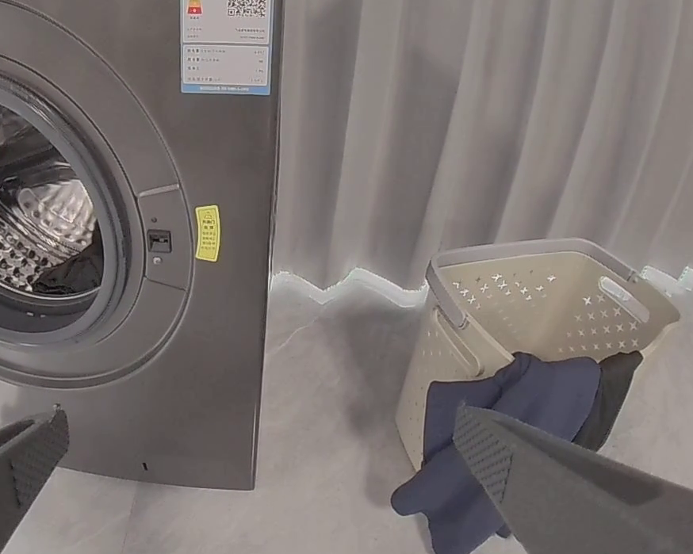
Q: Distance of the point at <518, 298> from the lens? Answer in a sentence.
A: The range from the camera to the point at <518, 298> is 0.762 m.
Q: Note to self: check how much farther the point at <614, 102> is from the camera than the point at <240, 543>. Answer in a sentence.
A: The depth of the point at <614, 102> minus the depth of the point at <240, 543> comes out to 0.372 m.
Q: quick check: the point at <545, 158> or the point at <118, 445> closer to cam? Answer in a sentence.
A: Out of the point at <545, 158> and the point at <118, 445>, closest to the camera is the point at <118, 445>.
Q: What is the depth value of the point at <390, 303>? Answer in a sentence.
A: In camera coordinates, the point at <390, 303> has a depth of 1.109 m.
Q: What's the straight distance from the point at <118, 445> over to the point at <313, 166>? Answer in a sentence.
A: Going straight from the point at <118, 445> to the point at <313, 166> covers 0.691 m.
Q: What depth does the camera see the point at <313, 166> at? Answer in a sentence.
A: Measured from the camera, the point at <313, 166> is 0.922 m away.
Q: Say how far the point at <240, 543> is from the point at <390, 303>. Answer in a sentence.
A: Measured in 3D, the distance from the point at <240, 543> to the point at <390, 303> is 0.693 m.
